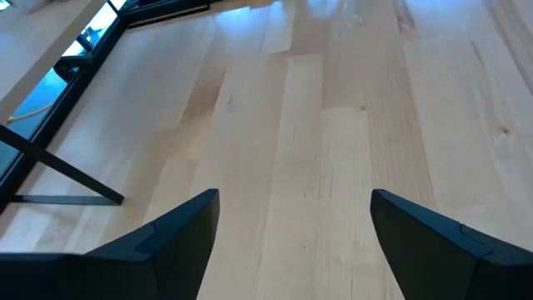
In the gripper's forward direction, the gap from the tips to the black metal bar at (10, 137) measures 10 cm.
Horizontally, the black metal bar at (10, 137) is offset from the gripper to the left.
